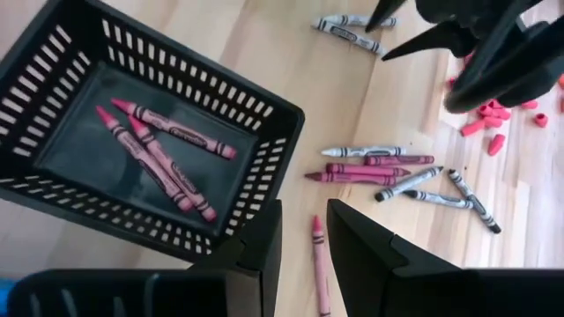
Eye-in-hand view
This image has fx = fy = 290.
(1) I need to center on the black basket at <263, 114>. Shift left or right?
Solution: Should be left.
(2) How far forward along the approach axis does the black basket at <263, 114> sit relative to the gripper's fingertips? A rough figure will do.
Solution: 11cm forward.
